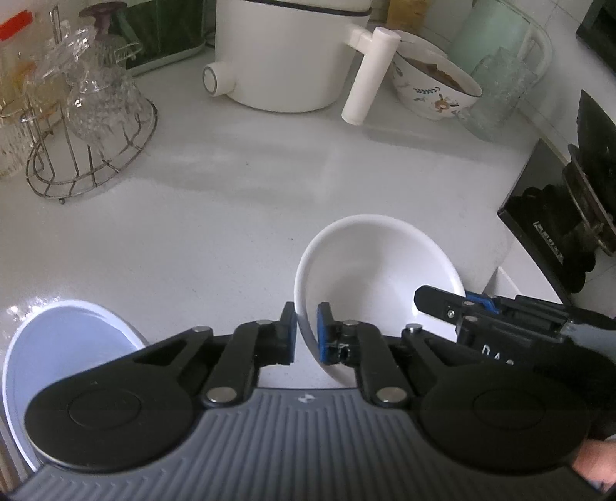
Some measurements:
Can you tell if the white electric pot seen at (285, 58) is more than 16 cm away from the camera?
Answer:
yes
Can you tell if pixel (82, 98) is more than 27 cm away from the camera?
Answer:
no
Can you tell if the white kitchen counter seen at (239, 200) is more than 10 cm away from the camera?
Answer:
yes
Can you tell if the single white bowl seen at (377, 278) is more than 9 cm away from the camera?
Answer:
yes
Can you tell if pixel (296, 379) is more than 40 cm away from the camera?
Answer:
no
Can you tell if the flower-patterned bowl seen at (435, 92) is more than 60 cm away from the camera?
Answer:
no
